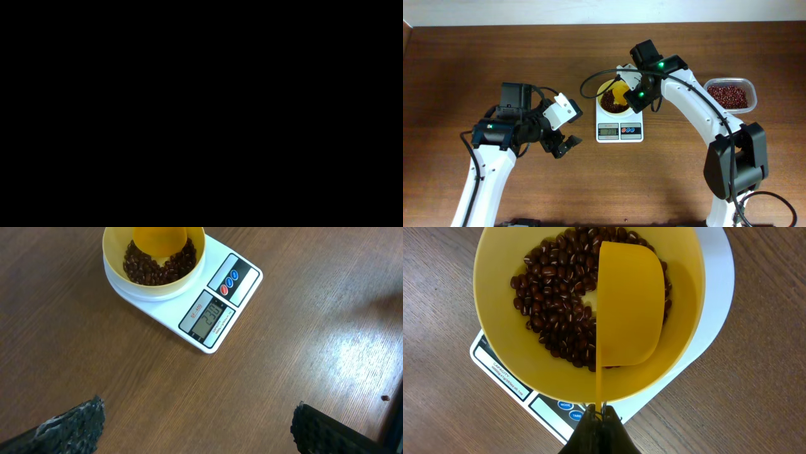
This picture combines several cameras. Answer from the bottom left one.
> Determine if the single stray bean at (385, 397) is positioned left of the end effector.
Nope
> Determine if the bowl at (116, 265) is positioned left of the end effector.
Yep
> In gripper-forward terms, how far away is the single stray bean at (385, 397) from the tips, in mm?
Close to 155 mm.
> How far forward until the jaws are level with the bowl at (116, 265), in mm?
201 mm or so.
